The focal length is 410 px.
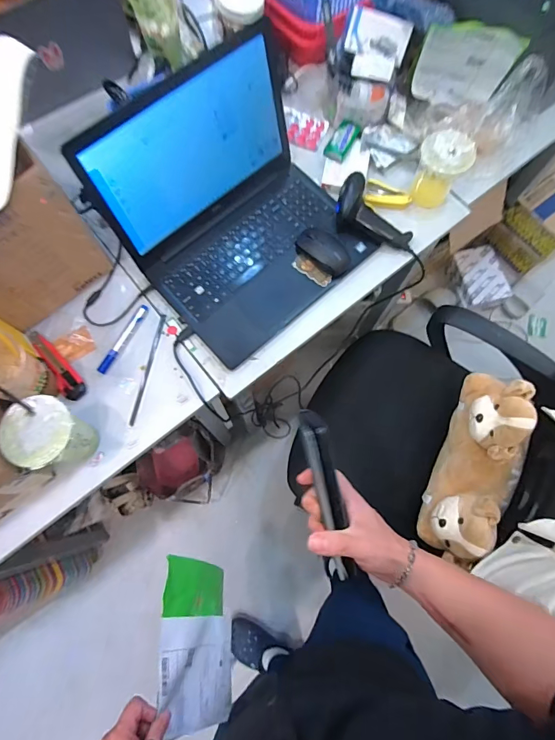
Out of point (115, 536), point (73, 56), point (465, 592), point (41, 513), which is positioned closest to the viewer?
point (465, 592)

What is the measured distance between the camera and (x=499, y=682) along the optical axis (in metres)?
0.36

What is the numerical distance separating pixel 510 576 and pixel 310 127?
92.5 cm

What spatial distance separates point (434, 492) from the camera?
2.922 ft

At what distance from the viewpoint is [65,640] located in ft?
4.18

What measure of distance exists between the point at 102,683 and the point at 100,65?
1.73 m

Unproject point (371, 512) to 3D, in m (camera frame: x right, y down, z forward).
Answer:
(0.097, 0.148, 0.426)

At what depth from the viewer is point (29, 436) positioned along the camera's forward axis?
536 mm

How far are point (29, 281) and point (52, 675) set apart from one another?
133.9 centimetres

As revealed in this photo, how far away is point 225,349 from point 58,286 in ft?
0.98

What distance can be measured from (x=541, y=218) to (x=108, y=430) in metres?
1.45

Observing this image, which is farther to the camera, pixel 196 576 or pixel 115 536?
pixel 115 536

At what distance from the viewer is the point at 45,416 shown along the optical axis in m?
0.55

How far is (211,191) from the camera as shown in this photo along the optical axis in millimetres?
751

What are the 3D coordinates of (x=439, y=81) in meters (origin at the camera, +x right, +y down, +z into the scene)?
(0.297, -0.532, 0.775)

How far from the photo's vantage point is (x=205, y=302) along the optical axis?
74.0 cm

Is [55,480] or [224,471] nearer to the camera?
[55,480]

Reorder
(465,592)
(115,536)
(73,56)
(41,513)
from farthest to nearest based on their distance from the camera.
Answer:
(115,536)
(73,56)
(41,513)
(465,592)

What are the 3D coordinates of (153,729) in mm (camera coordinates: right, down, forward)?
(-163, 470, 520)

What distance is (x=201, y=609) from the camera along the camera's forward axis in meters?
0.70

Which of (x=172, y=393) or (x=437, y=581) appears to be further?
(x=172, y=393)

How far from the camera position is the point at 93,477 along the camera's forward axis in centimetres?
66.0

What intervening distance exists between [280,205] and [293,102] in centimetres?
26.1
